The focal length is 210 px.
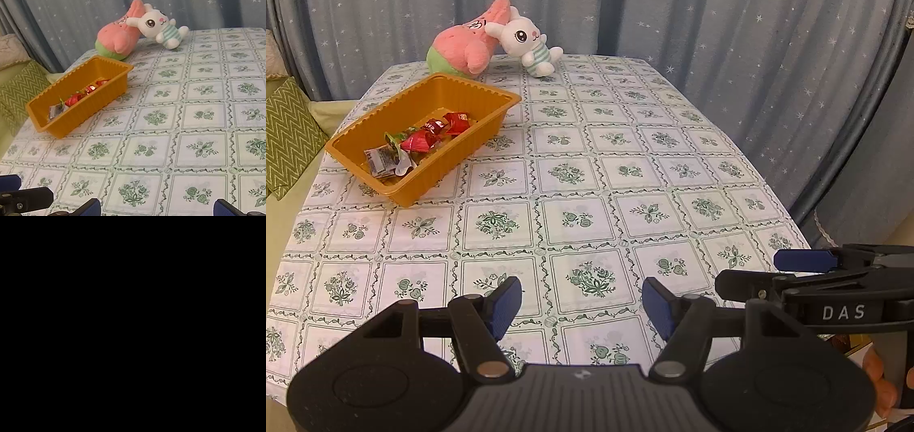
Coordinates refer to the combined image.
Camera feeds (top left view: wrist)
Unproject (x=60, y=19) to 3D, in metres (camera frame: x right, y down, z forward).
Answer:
(-0.486, -0.600, 1.287)

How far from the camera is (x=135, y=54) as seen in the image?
0.76 m

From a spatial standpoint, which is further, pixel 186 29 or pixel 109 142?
pixel 186 29

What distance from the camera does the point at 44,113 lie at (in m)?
0.61

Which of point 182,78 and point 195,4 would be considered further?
point 195,4

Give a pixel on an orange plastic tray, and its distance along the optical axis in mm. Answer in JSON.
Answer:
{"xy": [100, 98], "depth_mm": 516}

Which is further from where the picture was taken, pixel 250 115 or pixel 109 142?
pixel 109 142

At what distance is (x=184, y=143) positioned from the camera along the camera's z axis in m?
0.36

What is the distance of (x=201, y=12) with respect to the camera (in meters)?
0.79

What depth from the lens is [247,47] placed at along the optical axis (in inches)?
22.90

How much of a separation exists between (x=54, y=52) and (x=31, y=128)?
3.568 feet

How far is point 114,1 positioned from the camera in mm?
1023

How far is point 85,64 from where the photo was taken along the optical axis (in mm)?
654

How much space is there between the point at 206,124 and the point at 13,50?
1.51m

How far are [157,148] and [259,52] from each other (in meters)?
0.44

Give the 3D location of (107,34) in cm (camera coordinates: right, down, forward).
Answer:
(-8.9, -25.2, 69.8)

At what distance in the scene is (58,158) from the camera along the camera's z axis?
1.460 feet

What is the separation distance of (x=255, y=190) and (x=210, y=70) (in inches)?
13.62
